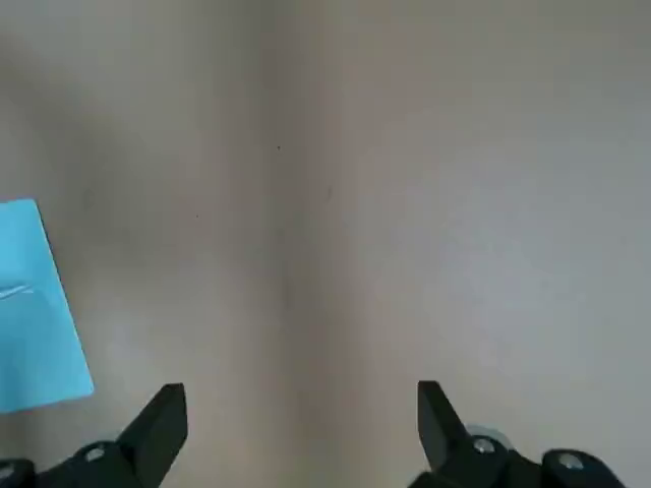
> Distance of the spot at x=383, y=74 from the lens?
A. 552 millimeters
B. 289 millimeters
A
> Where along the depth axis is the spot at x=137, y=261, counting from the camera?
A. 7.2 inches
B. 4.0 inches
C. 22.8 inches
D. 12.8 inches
C
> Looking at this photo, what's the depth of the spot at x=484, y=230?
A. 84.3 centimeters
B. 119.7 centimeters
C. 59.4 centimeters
C
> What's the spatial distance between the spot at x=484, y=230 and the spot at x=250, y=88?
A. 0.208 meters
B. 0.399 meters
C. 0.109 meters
B
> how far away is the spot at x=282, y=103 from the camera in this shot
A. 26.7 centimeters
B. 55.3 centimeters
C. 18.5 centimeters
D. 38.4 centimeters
B
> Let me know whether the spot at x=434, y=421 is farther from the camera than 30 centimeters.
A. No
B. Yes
A
